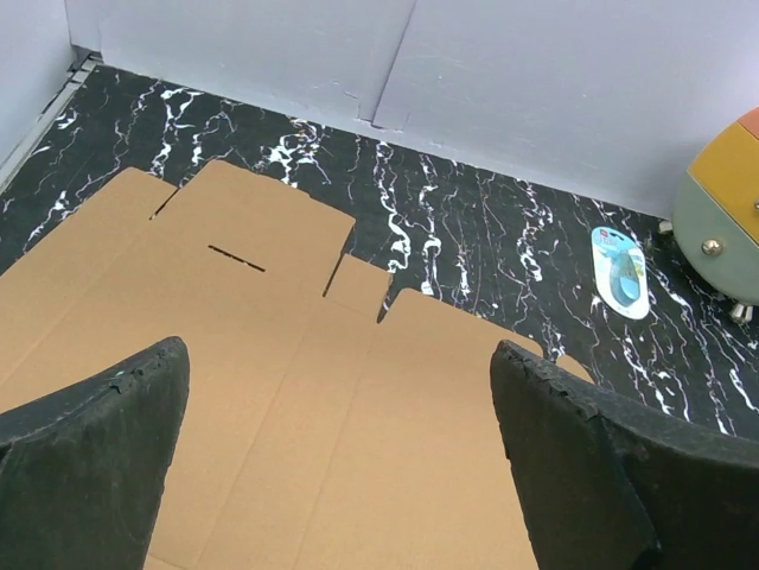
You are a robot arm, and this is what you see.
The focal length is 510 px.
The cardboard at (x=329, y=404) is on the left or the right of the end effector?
Left, judging by the image.
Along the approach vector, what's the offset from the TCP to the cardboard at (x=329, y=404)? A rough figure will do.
12 centimetres in the pointing direction.
